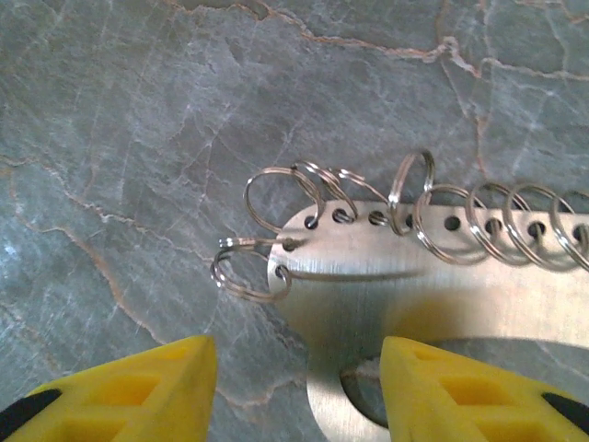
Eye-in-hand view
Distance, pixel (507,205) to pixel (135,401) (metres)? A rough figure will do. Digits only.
0.10
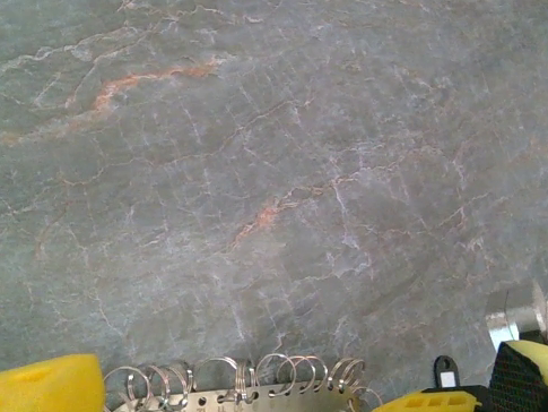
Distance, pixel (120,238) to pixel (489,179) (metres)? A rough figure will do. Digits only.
0.34
